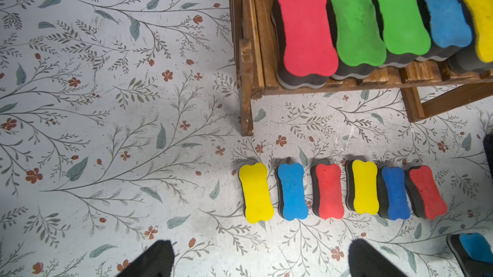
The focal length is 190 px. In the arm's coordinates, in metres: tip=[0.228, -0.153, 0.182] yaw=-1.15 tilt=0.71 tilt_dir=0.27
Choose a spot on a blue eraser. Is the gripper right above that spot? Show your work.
Blue eraser: pixel (290, 172)
Going straight down, the gripper lands at: (243, 212)
Offset right in the image ≈ 0.065 m
Offset up in the image ≈ 0.050 m
Image right, in the arm's axes = (cos(yaw), sin(yaw)) = (cos(-1.15), sin(-1.15)) = (0.408, -0.913)
Image up, in the arm's axes = (-sin(yaw), cos(yaw)) = (0.913, 0.408)
Move = offset right · image right + offset up · image up = 0.065 · (0.408, -0.913) + 0.050 · (0.913, 0.408) = (0.072, -0.039) m
Goal = tip + move = (0.228, -0.153) + (0.072, -0.039) = (0.300, -0.192) m
Distance to move = √(0.072² + (-0.039)²) = 0.082 m
Lined up (within 0.02 m)? 0.082 ≥ 0.02, so no
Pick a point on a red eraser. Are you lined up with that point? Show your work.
Red eraser: pixel (311, 55)
Going straight down, the gripper lands at: (243, 212)
Offset right in the image ≈ 0.036 m
Offset up in the image ≈ 0.107 m
Image right, in the arm's axes = (cos(yaw), sin(yaw)) = (cos(-1.15), sin(-1.15)) = (0.408, -0.913)
Image up, in the arm's axes = (-sin(yaw), cos(yaw)) = (0.913, 0.408)
Move = offset right · image right + offset up · image up = 0.036 · (0.408, -0.913) + 0.107 · (0.913, 0.408) = (0.112, 0.011) m
Goal = tip + move = (0.228, -0.153) + (0.112, 0.011) = (0.340, -0.142) m
Distance to move = √(0.112² + 0.011²) = 0.113 m
Lined up (within 0.02 m)? 0.113 ≥ 0.02, so no
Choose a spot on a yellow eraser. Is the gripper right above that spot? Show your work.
Yellow eraser: pixel (253, 174)
Going straight down, the gripper lands at: (243, 212)
Offset right in the image ≈ 0.013 m
Offset up in the image ≈ 0.048 m
Image right, in the arm's axes = (cos(yaw), sin(yaw)) = (cos(-1.15), sin(-1.15)) = (0.408, -0.913)
Image up, in the arm's axes = (-sin(yaw), cos(yaw)) = (0.913, 0.408)
Move = offset right · image right + offset up · image up = 0.013 · (0.408, -0.913) + 0.048 · (0.913, 0.408) = (0.049, 0.008) m
Goal = tip + move = (0.228, -0.153) + (0.049, 0.008) = (0.277, -0.145) m
Distance to move = √(0.049² + 0.008²) = 0.050 m
Lined up (within 0.02 m)? 0.050 ≥ 0.02, so no
